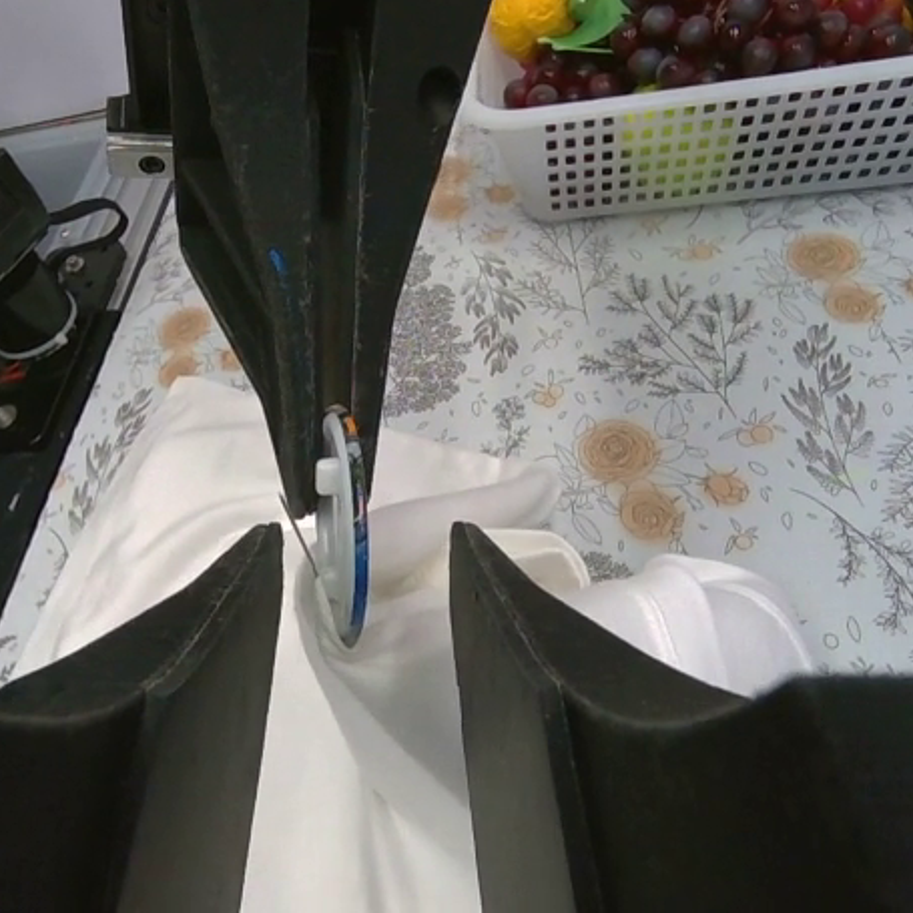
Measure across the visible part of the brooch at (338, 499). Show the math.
True size: about 4.1 cm
Opposite edges: (338, 406), (338, 637)
Size in pixels = 637 - 406 = 231 px
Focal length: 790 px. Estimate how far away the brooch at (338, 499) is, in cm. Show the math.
Distance = focal length * true size / size in pixels = 790 * 4.1 / 231 = 14.0 cm
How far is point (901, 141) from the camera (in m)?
0.432
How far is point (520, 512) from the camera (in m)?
0.368
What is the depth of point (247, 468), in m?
0.451
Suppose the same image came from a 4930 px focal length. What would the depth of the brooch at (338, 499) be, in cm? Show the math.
Distance = focal length * true size / size in pixels = 4930 * 4.1 / 231 = 87.5 cm
